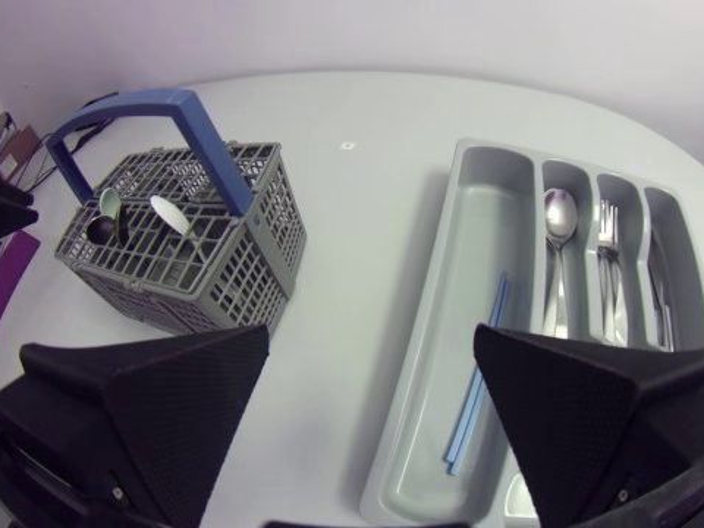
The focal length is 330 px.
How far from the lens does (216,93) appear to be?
2.134 feet

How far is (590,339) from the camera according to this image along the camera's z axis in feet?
0.702

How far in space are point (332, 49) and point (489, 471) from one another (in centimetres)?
71.7

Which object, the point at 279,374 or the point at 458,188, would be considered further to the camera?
the point at 458,188

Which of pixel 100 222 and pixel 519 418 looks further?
pixel 100 222

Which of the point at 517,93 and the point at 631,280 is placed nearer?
the point at 631,280

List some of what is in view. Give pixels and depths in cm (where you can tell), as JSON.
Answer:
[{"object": "blue stick", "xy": [477, 385]}, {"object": "drawer organizer", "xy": [455, 251]}, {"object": "spoon", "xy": [559, 220], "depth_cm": 29.0}]

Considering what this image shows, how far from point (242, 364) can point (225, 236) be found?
5.32 inches

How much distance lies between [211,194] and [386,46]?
50.8cm

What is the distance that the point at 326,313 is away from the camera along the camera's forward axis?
0.976 ft

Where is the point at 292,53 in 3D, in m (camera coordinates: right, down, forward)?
(-0.136, -0.451, 0.610)

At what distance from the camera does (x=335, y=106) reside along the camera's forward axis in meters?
0.513

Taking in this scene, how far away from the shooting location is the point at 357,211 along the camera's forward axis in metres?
0.363

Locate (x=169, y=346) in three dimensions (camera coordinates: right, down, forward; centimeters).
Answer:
(-3.9, 1.8, 6.2)

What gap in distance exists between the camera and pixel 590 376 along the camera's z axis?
0.047 m

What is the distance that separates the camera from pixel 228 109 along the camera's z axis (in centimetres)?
58.0

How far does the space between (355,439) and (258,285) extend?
0.140m

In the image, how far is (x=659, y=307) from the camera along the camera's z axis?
226 mm
